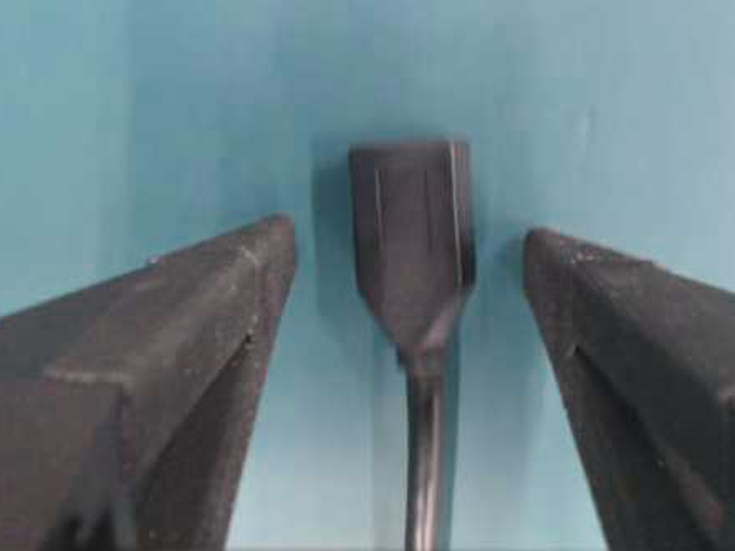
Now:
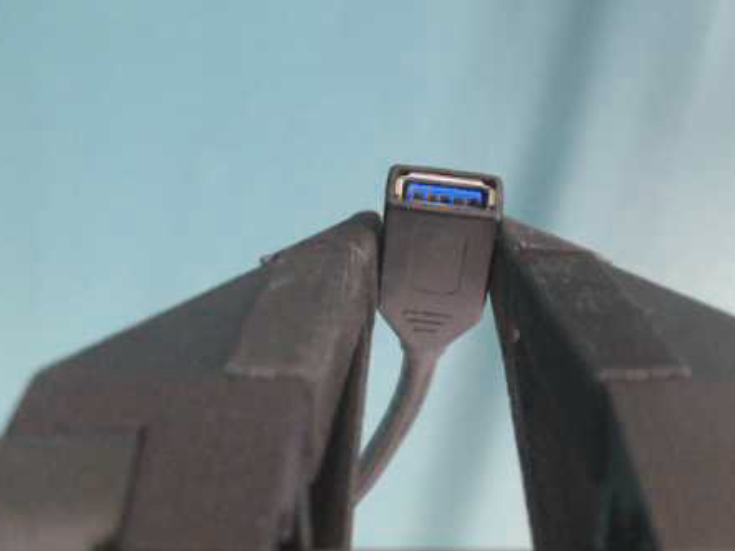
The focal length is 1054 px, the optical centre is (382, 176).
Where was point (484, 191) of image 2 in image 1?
moved
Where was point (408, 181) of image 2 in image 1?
moved
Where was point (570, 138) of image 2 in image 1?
out of view
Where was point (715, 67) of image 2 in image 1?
out of view
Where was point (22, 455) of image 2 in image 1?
on the gripper
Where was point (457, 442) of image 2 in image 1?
out of view
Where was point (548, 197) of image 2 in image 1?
out of view
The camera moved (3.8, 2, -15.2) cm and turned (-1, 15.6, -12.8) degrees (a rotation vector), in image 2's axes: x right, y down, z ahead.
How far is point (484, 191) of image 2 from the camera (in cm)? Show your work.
Same point in image 1: it moved, so can't triangulate
Depth ≈ 15.6 cm
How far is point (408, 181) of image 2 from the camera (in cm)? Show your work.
Same point in image 1: it moved, so can't triangulate
Depth ≈ 15.6 cm
